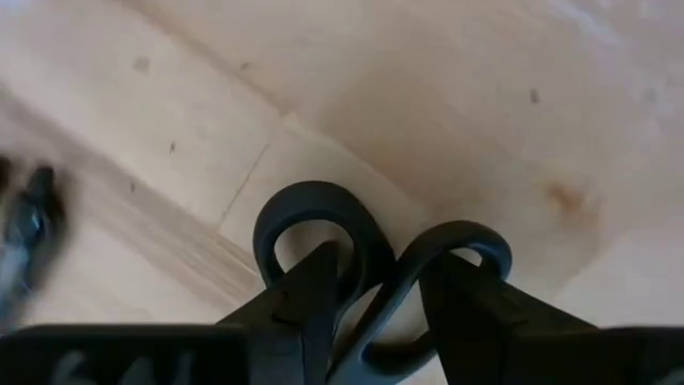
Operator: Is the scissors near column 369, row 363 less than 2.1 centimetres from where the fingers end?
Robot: No
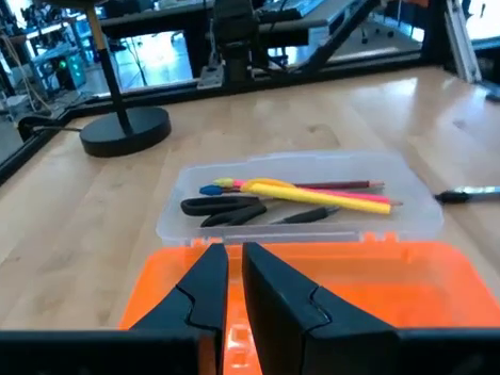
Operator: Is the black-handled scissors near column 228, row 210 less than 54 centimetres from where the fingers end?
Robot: Yes
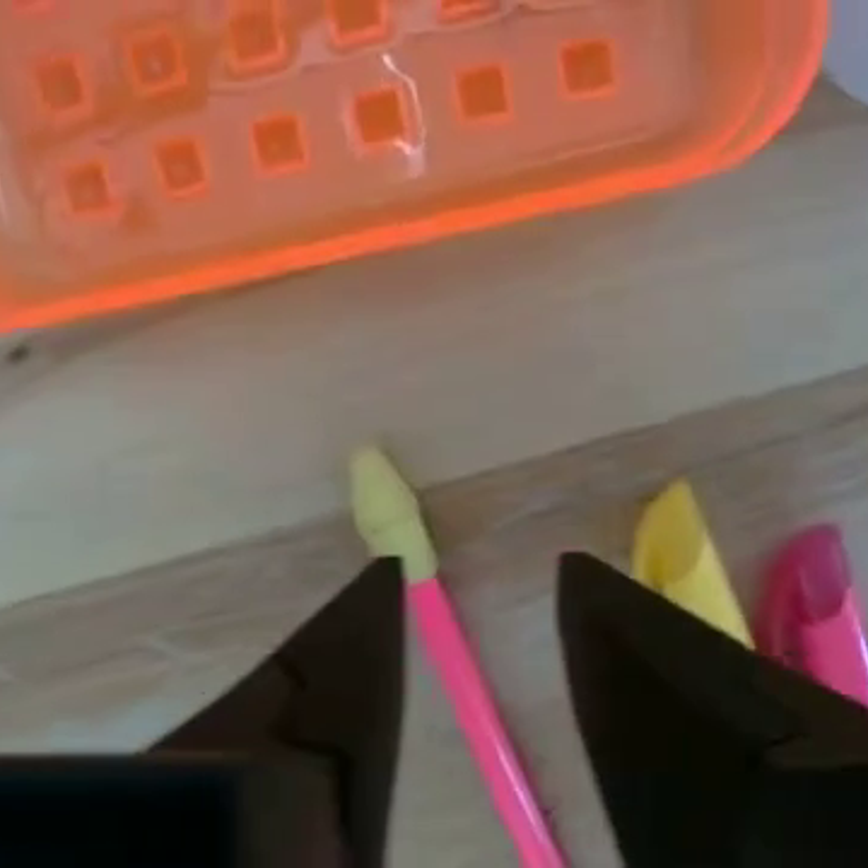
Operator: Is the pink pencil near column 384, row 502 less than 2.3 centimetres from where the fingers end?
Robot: No
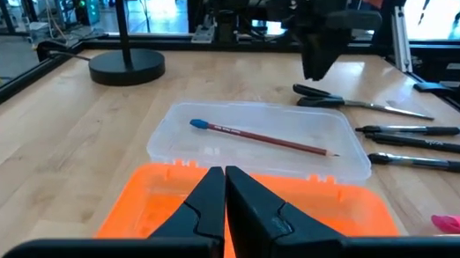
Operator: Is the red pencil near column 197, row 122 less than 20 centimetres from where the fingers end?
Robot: No
